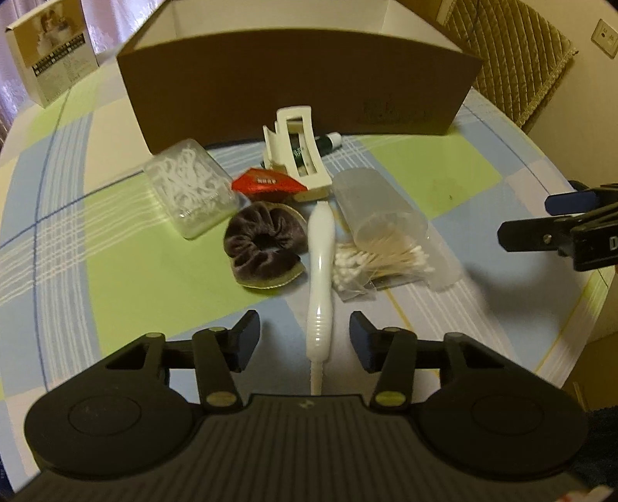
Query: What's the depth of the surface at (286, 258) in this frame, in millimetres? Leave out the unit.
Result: 180
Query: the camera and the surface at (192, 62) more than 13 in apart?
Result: No.
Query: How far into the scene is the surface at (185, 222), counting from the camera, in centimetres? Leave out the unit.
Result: 20.8
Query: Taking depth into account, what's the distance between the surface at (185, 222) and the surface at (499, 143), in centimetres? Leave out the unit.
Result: 39.9
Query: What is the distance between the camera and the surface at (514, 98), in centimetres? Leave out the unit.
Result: 58.4
